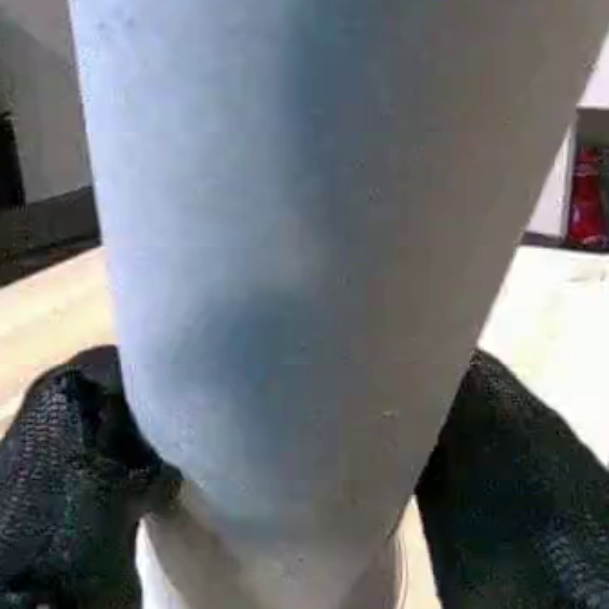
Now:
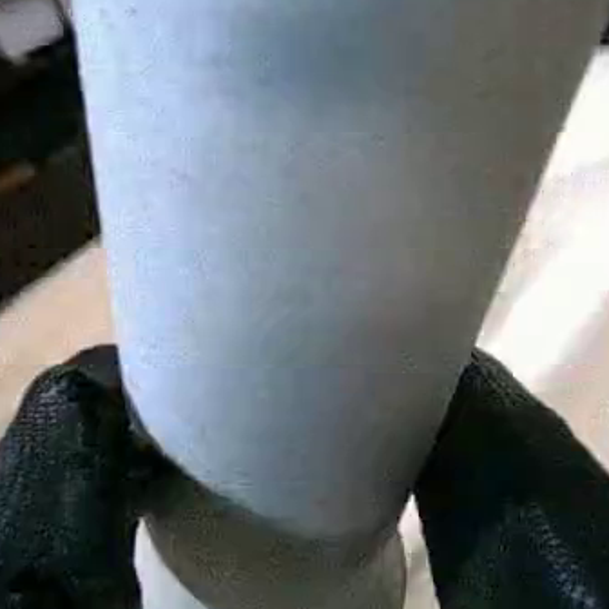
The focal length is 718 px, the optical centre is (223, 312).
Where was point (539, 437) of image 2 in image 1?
on the gripper
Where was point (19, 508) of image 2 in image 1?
on the gripper
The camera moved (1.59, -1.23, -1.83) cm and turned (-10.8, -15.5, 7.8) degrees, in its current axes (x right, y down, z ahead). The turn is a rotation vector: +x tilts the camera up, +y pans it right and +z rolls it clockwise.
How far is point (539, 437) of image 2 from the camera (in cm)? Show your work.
Match in image 1: it moves with the camera, so can't triangulate
Estimated depth: about 8.0 cm
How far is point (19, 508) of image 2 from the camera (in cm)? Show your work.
Match in image 1: it moves with the camera, so can't triangulate
Estimated depth: about 6.9 cm
